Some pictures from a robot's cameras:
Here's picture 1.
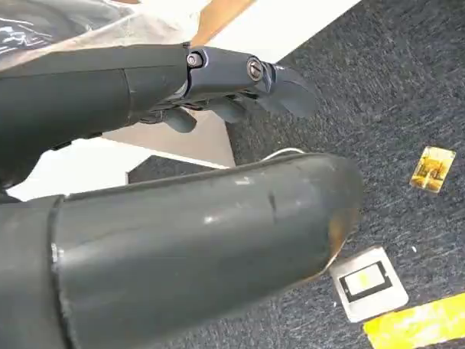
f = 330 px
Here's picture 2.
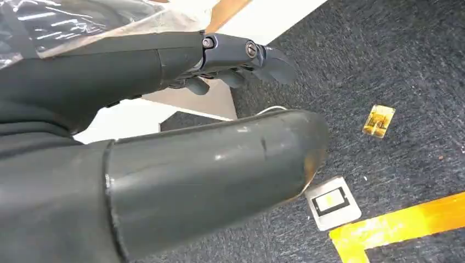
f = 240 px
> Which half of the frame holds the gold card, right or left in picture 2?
Right
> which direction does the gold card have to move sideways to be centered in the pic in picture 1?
Left
